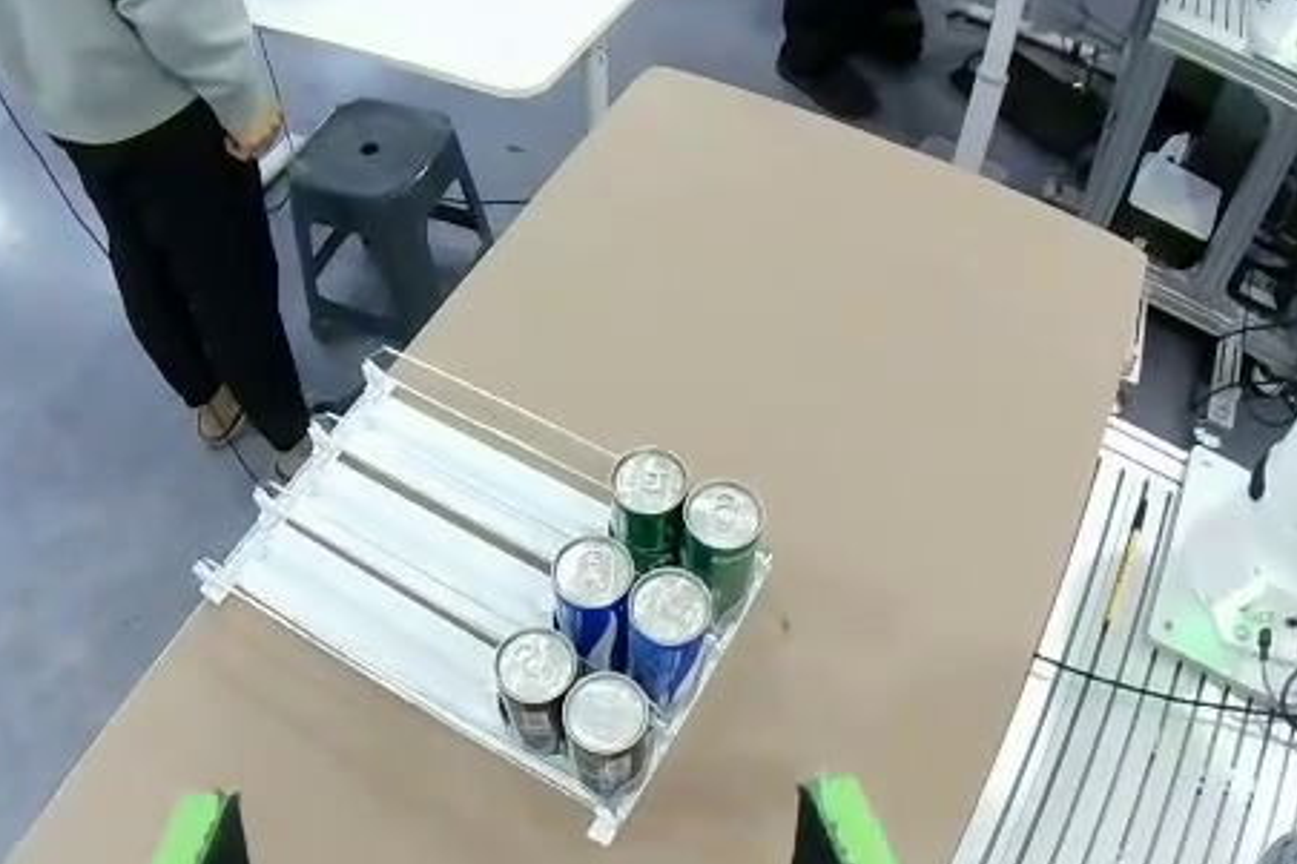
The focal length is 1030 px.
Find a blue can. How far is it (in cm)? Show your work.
Position in the image: (670, 604)
Endpoints: (629, 644), (704, 644)
Size in the image = 704 − 629 = 75 px
Real size ≈ 4.6 cm
Distance = focal length × real size / size in the image = 1030 × 4.6 / 75 = 63.2 cm
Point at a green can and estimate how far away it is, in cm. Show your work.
Position in the image: (727, 515)
Endpoints: (684, 548), (756, 548)
Size in the image = 756 − 684 = 72 px
Real size ≈ 4.6 cm
Distance = focal length × real size / size in the image = 1030 × 4.6 / 72 = 65.8 cm
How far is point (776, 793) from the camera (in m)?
0.69
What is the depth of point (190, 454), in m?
2.00
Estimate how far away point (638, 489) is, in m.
0.67
